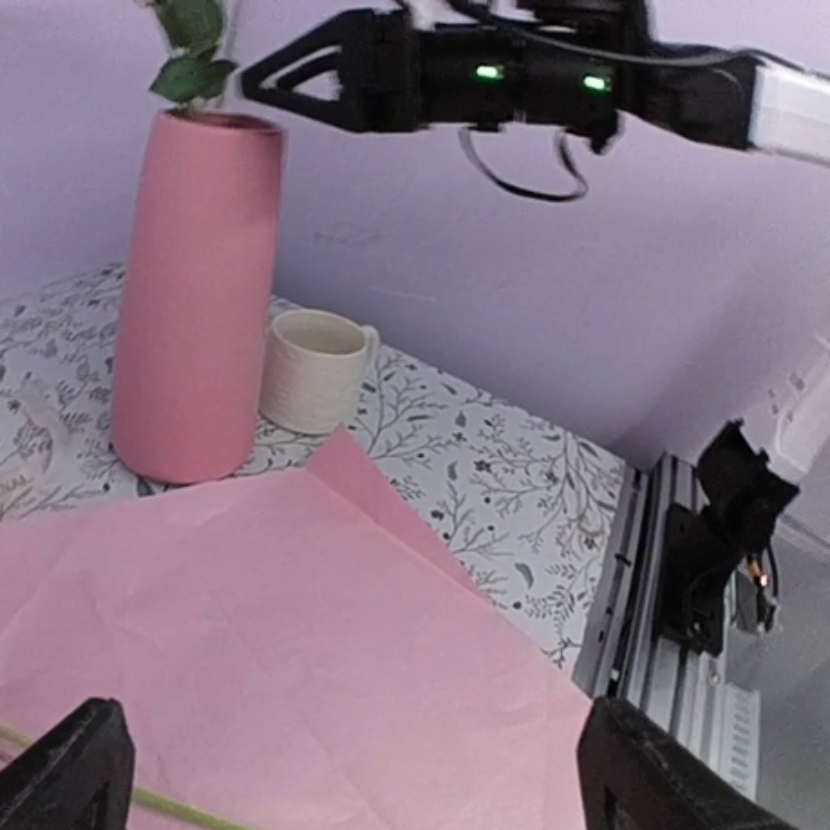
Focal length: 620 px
- Along the gripper's pointing axis, does a displacement of 41 centimetres bring the fingertips beyond the plane level with the vase at (201,266)? Write 1 for yes and 0 for no.
- 1
- which direction does the paper at (301,659) need to go to line up with the gripper, right or left as seen in the picture?
- Right
- Vertical direction only, in the image: which way is the paper at (301,659) from the vase at (201,266), up or down?
- Down
- To widen the gripper's gap from the vase at (201,266), is a move to the left or to the right needed?
- Right
